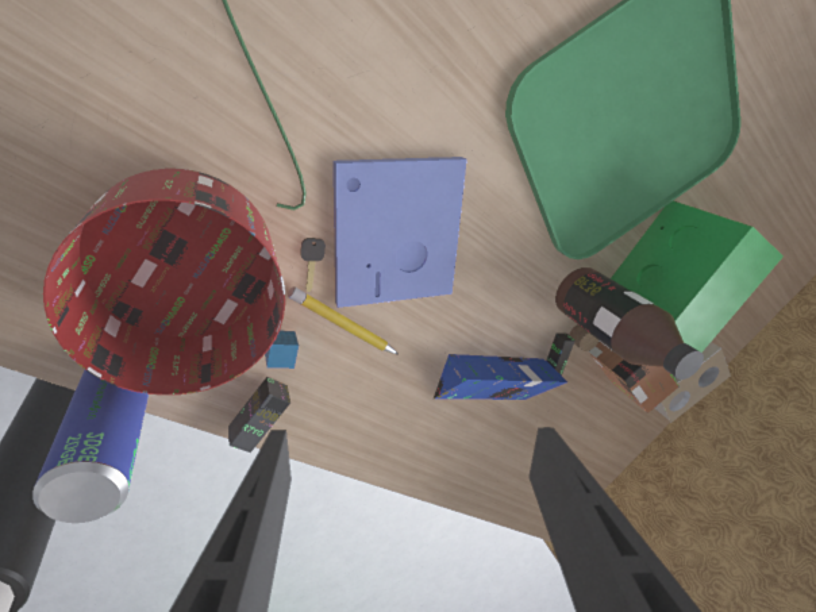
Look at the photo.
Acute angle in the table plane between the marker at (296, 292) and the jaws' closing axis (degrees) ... 41
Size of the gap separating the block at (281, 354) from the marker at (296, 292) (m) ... 0.03
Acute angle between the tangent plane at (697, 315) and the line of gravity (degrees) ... 90
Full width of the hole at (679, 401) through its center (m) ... 0.03
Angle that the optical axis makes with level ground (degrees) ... 55
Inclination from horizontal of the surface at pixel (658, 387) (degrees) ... 0
